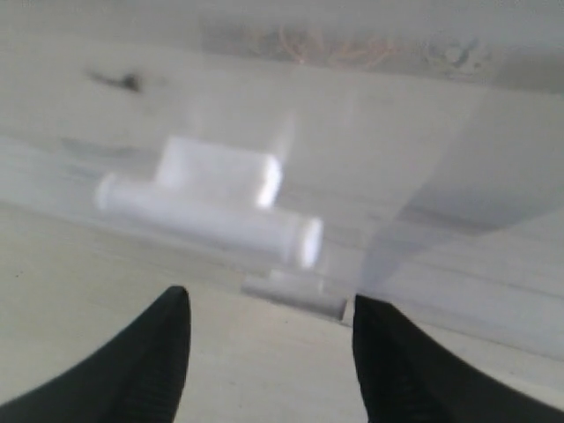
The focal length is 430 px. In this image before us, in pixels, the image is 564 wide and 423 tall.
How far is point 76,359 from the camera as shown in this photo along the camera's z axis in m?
0.165

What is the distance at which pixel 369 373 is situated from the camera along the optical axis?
0.107 m

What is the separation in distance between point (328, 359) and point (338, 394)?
11 millimetres

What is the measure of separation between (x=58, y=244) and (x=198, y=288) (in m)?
0.067

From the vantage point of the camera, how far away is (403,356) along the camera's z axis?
0.084m

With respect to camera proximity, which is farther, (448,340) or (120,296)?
(120,296)

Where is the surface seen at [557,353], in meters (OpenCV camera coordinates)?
(0.087, 0.050, 0.137)

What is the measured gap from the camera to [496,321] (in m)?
0.143

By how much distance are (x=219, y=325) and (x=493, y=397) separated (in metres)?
0.110

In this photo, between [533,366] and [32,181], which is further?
[32,181]

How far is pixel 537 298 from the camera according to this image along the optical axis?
141 millimetres

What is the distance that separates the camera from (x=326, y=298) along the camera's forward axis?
0.156 meters

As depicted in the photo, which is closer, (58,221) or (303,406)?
(303,406)

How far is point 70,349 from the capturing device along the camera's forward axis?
0.167m

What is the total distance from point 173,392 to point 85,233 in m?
0.110

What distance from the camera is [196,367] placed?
15.6cm

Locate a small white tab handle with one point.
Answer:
[212, 212]

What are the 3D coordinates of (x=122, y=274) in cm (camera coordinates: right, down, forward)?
(-6.3, 3.3, 17.5)
